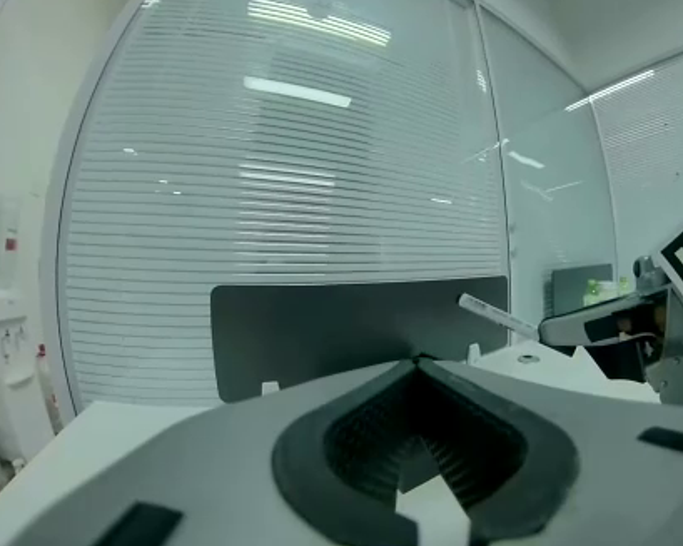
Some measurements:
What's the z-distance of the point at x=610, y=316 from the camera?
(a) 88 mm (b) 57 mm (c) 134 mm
(c) 134 mm
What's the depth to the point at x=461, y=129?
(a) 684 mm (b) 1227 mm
(a) 684 mm
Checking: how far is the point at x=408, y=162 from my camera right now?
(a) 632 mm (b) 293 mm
(a) 632 mm
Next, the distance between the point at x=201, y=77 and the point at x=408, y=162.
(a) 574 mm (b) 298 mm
(a) 574 mm
